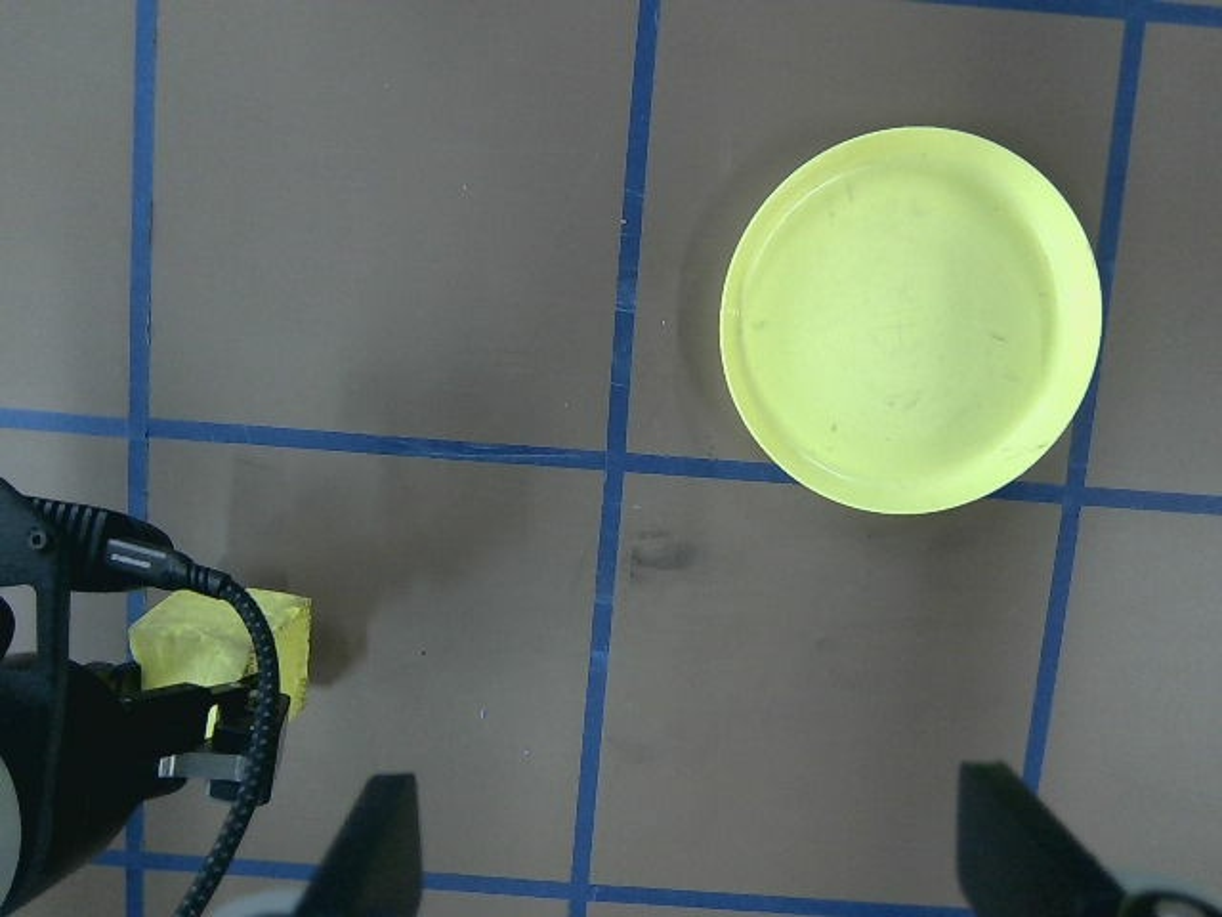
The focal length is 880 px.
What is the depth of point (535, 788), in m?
0.479
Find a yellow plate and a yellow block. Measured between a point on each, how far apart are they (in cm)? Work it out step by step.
Yellow plate: at (909, 300), depth ≈ 44.1 cm
Yellow block: at (193, 639), depth ≈ 37.5 cm
Difference in the image plane ≈ 36.1 cm
Depth difference = 44.1 - 37.5 = 6.6 cm
Straight-line distance = √(difference in the image plane² + depth difference²) = √(36.1² + 6.6²) = 36.7 cm
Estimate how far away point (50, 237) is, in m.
0.439
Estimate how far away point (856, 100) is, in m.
0.431
